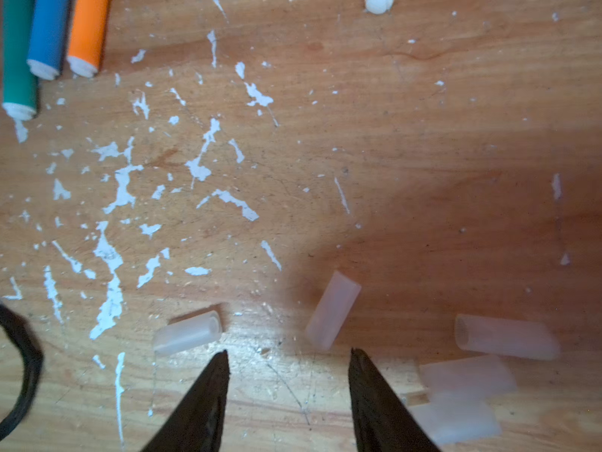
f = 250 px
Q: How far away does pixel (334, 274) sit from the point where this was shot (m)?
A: 0.142 m
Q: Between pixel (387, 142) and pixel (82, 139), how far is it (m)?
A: 0.198 m
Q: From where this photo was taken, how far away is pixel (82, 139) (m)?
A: 0.164 m
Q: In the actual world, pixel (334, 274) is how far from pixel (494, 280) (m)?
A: 0.079 m
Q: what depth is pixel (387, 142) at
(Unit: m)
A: 0.140 m
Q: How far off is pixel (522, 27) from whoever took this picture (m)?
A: 0.134 m
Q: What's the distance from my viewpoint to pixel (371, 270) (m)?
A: 0.140 m
